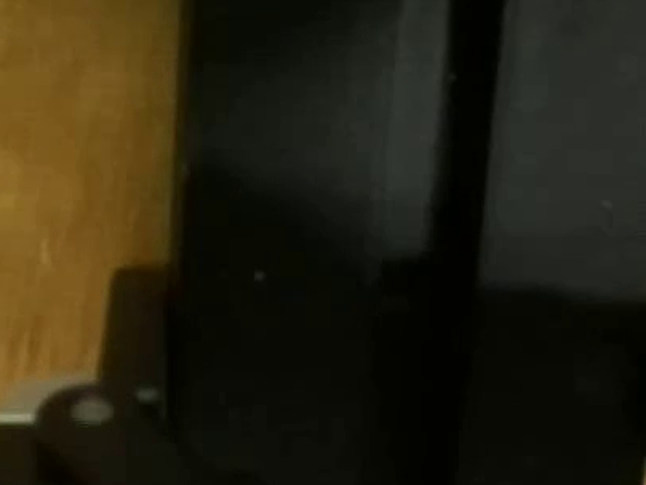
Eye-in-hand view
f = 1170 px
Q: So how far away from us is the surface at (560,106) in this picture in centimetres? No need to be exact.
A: Roughly 14 cm from the viewpoint.
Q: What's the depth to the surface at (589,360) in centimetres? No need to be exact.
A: The depth is 16 cm.
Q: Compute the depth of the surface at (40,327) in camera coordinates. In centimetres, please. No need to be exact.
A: The camera is 16 cm from the surface at (40,327).
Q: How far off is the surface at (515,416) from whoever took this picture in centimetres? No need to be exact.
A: That's 16 cm.
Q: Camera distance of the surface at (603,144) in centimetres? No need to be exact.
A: Around 15 cm.
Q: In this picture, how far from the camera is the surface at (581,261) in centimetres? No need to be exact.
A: Depth: 15 cm.
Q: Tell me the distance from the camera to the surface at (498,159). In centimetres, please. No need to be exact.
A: Looks like 15 cm.
